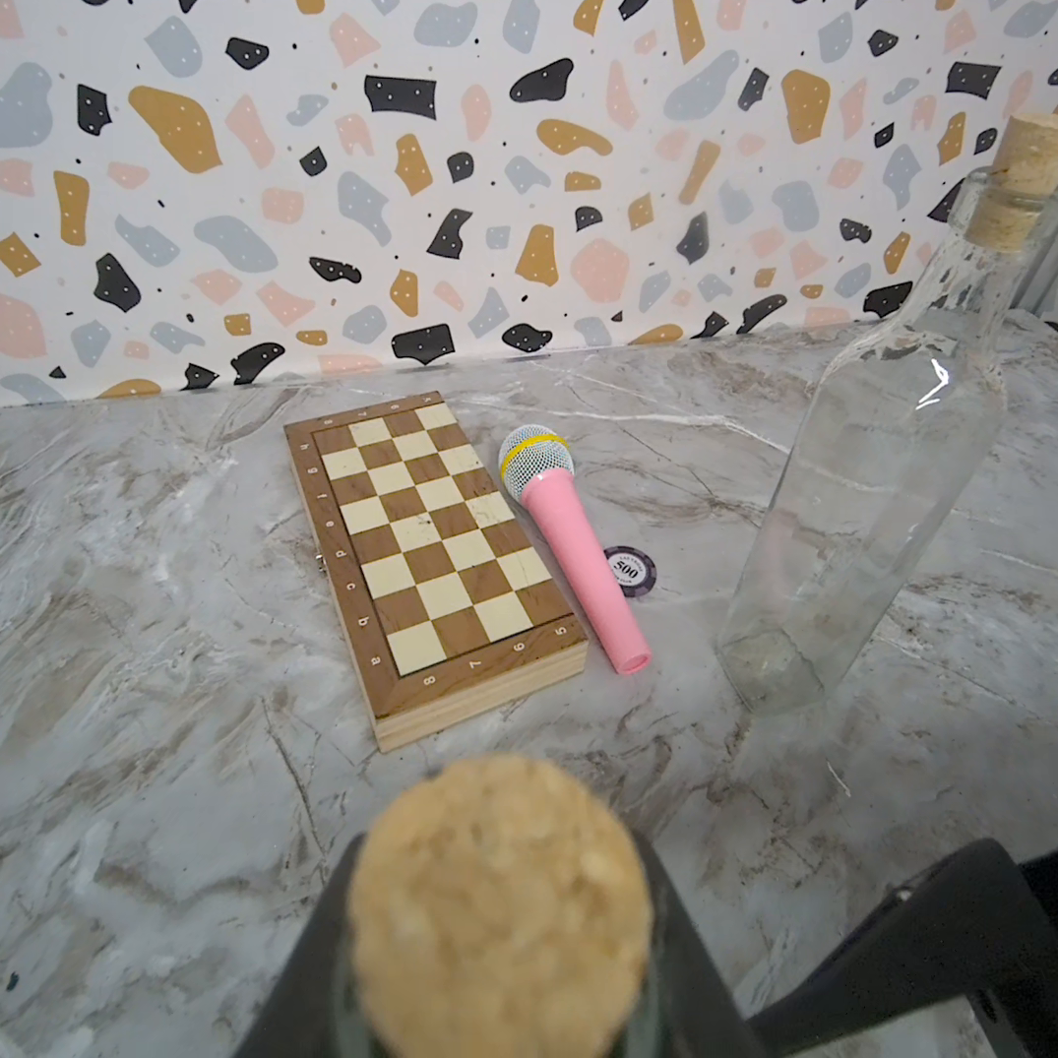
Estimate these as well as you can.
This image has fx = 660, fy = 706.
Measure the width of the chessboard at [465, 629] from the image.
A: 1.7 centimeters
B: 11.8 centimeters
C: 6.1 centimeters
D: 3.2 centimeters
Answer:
B: 11.8 centimeters
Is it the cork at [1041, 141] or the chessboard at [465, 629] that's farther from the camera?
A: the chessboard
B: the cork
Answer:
A: the chessboard
